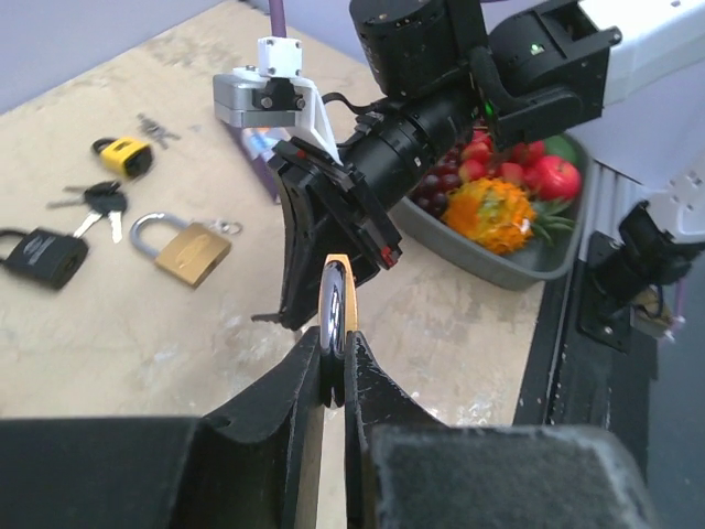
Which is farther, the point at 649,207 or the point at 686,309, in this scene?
the point at 686,309

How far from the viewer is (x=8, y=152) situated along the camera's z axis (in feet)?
1.61

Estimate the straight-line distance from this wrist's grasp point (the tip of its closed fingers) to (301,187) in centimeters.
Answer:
13.0

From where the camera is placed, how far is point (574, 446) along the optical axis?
0.03m

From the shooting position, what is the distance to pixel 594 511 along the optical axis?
0.03m

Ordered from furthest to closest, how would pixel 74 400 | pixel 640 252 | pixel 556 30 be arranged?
pixel 640 252, pixel 74 400, pixel 556 30

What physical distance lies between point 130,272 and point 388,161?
31.5cm

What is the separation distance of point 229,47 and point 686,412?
84.0 cm

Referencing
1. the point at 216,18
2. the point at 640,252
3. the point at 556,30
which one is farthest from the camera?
the point at 216,18

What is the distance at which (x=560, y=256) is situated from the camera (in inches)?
21.63

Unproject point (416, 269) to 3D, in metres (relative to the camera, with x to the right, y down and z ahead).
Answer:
(0.072, 0.002, 0.543)

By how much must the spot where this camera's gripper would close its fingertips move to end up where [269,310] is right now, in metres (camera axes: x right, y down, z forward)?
(-0.089, 0.021, 0.313)

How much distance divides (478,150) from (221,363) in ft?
1.43

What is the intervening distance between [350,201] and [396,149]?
0.05 meters

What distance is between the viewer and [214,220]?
50.7 centimetres

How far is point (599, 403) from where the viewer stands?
493mm

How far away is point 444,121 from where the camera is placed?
0.945ft

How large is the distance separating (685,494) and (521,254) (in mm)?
319

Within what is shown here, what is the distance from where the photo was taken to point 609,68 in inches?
10.23

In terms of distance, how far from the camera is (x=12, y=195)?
0.46 meters

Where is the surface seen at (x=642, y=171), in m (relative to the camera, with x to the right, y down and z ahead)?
(0.507, -0.173, 0.760)

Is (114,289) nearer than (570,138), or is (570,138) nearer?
(114,289)

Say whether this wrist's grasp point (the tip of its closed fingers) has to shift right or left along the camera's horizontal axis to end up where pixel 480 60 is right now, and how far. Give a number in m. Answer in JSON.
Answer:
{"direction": "right", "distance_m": 0.082}

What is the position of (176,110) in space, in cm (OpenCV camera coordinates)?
(-25.5, -22.0, 59.5)

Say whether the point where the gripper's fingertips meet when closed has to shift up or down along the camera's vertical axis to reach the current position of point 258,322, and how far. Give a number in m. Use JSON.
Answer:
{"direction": "down", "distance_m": 0.032}

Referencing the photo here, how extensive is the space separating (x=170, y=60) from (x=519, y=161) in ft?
1.79

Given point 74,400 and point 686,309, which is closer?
point 74,400
